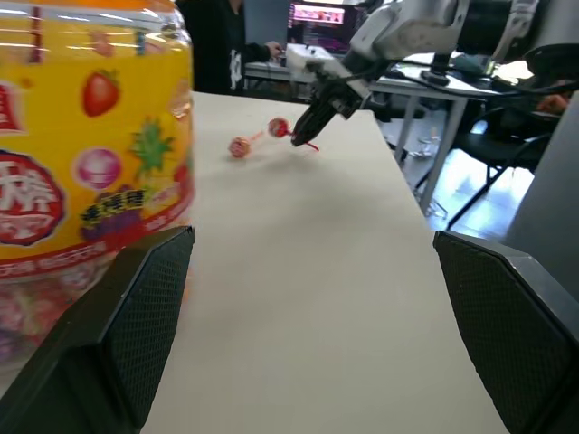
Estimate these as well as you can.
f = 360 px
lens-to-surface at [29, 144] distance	10.7 cm
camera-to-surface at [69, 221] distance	12.5 cm
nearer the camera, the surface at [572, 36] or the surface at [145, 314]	the surface at [145, 314]
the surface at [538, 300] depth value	6.4 cm
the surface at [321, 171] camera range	47.4 cm
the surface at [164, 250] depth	8.0 cm
